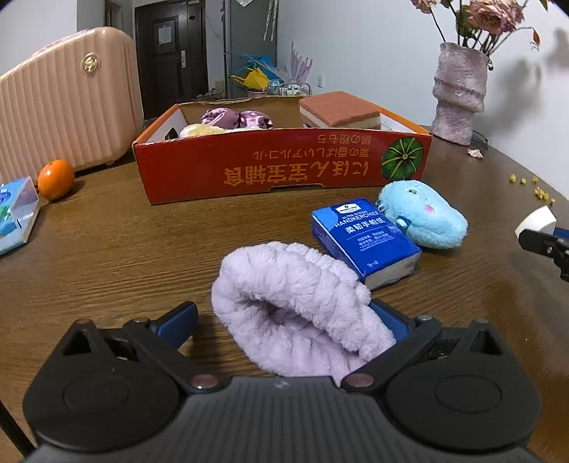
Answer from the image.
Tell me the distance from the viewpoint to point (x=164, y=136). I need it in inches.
11.8 inches
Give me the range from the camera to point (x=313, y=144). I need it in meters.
0.250 meters
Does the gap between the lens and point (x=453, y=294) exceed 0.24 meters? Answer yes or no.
no
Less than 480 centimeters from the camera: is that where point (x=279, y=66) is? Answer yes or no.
yes
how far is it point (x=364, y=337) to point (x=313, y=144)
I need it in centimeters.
19.9 centimeters
